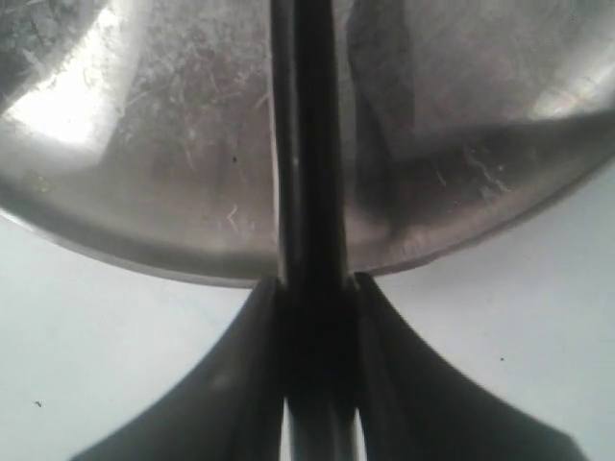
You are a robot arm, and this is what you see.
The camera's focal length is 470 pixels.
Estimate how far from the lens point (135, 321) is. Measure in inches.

The camera is 7.4 inches from point (135, 321).

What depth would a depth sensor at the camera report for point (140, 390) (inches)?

It's roughly 8.0 inches from the lens.

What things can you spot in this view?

A scuffed metallic round object, a long dark bar, and dark gripper fingers

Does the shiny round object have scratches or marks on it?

Yes, it's quite scuffed.

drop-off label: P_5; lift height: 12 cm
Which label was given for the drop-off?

The drop-off label is P_5.

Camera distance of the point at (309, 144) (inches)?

4.2 inches or so.

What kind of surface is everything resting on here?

It looks like a plain, pale surface with a few tiny dark specks.

